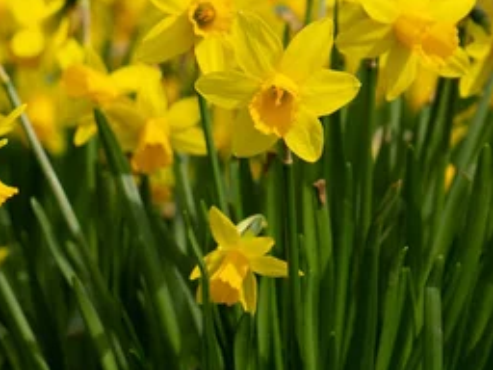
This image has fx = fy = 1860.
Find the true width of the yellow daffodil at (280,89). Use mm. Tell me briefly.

The yellow daffodil at (280,89): about 60 mm.

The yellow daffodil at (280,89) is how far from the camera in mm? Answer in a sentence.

It's 725 mm away.

